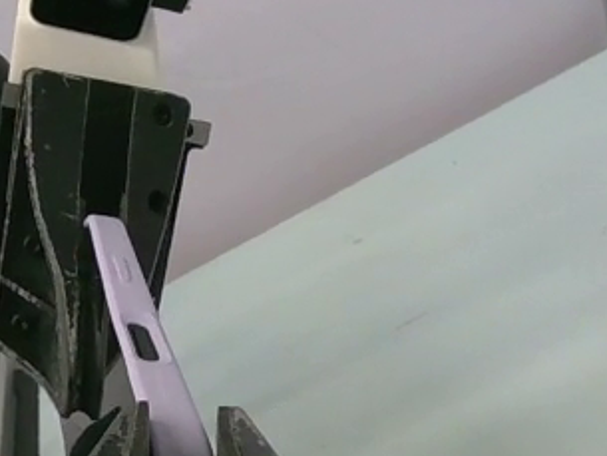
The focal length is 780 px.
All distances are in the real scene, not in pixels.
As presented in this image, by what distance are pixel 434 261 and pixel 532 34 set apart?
1.084 feet

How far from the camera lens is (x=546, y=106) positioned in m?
0.776

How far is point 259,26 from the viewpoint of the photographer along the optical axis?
0.766 metres

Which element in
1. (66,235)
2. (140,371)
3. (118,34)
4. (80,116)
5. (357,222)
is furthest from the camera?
(357,222)

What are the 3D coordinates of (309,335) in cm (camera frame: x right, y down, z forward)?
(0.4, 8.4, 61.0)

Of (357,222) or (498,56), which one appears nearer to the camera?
(357,222)

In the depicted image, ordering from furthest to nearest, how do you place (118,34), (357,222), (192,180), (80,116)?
(192,180), (357,222), (118,34), (80,116)

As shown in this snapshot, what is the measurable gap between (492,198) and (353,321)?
16.7 cm

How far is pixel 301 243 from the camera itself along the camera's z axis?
0.740 metres

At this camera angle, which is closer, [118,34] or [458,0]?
[118,34]

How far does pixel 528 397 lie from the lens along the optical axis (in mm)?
473

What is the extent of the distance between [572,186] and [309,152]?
27.4cm

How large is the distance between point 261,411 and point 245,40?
0.376 meters

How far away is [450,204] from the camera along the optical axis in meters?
0.694

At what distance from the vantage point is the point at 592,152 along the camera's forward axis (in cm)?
67.8

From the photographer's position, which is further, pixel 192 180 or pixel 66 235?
pixel 192 180

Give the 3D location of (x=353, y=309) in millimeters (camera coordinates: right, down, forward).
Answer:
(38, 65, 617)

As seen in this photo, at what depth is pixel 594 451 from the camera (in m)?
0.423

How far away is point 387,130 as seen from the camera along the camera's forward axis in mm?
840

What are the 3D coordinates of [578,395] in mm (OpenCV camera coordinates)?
(156, 97, 461)

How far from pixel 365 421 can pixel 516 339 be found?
11.0 centimetres

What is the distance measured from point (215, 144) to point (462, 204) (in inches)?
10.00

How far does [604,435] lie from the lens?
0.430 metres
